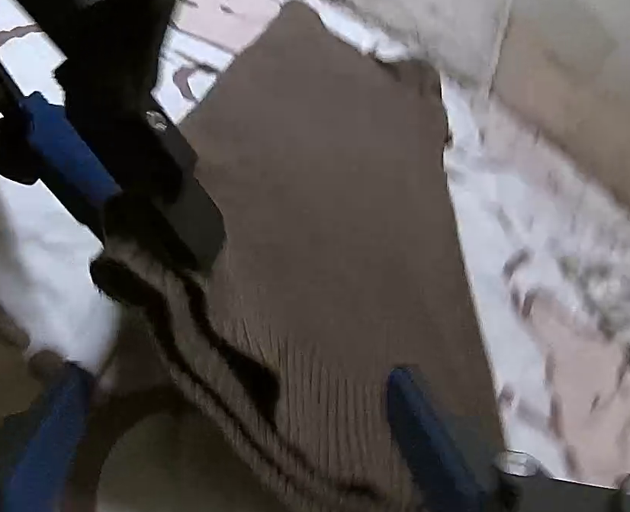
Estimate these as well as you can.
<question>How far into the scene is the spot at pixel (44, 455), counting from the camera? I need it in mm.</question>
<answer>around 76 mm</answer>
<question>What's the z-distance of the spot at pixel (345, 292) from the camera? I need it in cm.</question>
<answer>around 22 cm</answer>
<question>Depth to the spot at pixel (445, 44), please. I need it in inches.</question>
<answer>around 32 in</answer>
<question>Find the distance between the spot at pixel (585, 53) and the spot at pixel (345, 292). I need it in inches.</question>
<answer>around 58 in</answer>
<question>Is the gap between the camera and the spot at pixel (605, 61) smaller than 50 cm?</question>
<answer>no</answer>
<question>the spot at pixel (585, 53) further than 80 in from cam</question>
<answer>no</answer>
